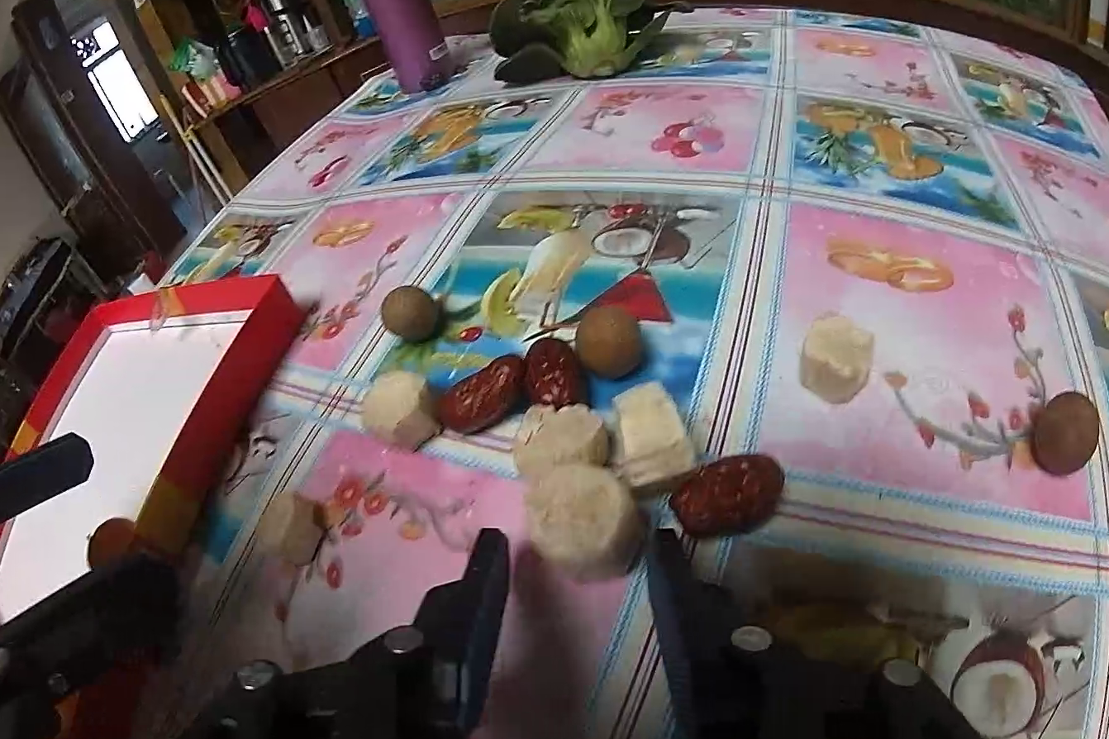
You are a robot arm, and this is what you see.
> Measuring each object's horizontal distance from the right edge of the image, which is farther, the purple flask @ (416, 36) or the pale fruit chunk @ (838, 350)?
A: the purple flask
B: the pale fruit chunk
A: the purple flask
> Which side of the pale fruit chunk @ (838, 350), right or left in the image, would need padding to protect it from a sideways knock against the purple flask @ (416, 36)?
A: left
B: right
A: left
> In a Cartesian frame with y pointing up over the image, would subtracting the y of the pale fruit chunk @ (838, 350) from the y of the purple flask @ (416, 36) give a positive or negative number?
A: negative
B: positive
B: positive
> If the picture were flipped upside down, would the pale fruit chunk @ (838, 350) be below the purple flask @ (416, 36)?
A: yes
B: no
B: no
